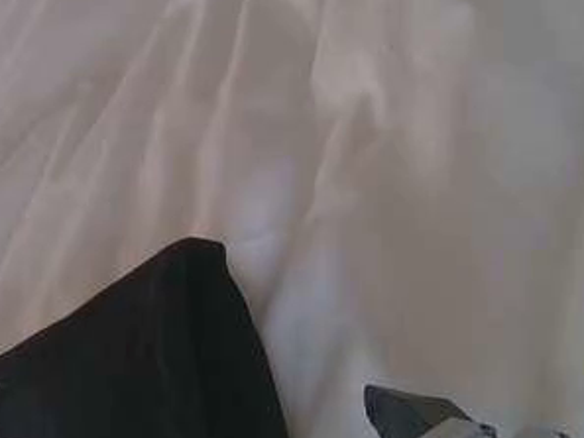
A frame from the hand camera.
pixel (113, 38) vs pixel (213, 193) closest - pixel (213, 193)
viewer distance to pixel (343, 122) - 30.0cm
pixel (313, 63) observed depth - 33.2cm
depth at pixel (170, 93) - 40.2cm
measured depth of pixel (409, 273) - 24.7cm
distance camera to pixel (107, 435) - 26.5cm
